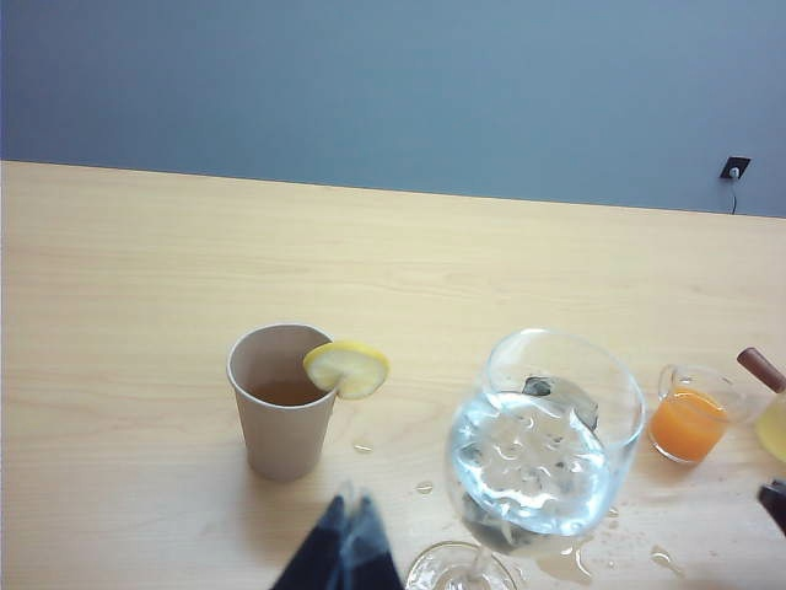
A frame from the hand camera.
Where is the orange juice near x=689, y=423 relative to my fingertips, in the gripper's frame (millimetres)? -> right 231, then down 221, then forward 274
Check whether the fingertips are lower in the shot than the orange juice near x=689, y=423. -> yes
